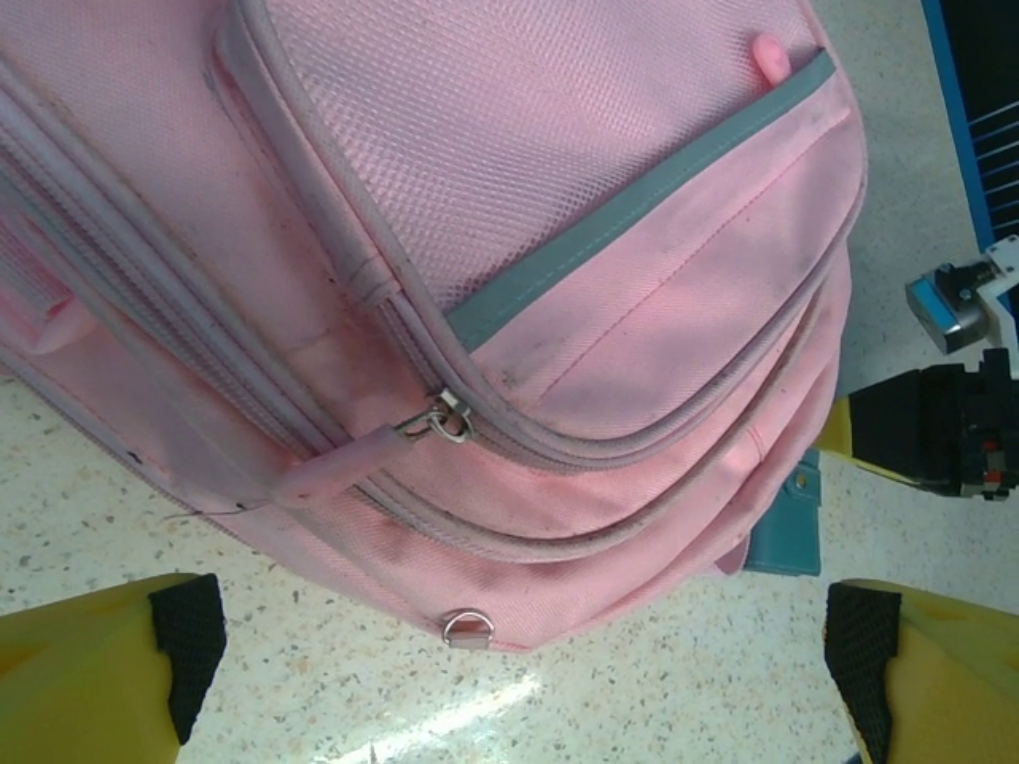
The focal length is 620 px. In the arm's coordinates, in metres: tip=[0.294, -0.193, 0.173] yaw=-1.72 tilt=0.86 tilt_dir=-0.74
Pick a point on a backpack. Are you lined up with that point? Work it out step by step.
Backpack: at (451, 295)
Spot straight below the gripper: (370, 572)
Offset right in the picture ≈ 0.002 m
Offset up in the picture ≈ 0.059 m
Picture right, in the arm's axes = (cos(yaw), sin(yaw)) = (cos(-1.72), sin(-1.72)) = (-0.149, -0.989)
Picture up, in the arm's axes = (-sin(yaw), cos(yaw)) = (0.989, -0.149)
Move = offset right × picture right + offset up × picture up = 0.002 × (-0.149, -0.989) + 0.059 × (0.989, -0.149) = (0.058, -0.011) m
Target = tip + move = (0.294, -0.193) + (0.058, -0.011) = (0.352, -0.204) m
Length of the move = √(0.058² + (-0.011)²) = 0.059 m
Lined up (within 0.02 m)? 0.059 ≥ 0.02, so no
